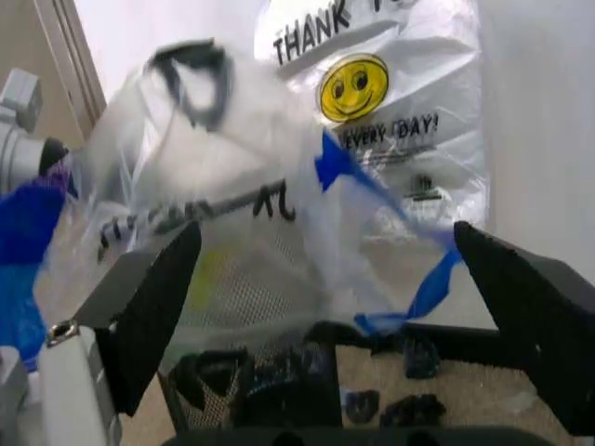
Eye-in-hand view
Tell me the distance from the viewpoint to the point at [289, 33]. 46.7 cm from the camera.
Could you estimate how far the point at [540, 30] is from the camera? I'd estimate 35.9 cm.
what is distance of the point at [442, 37] to the camera Maybe 36.2 cm.
Taking the point at [407, 111] as the reference, how far behind it is the point at [293, 35] in depth? Close to 6.6 cm.
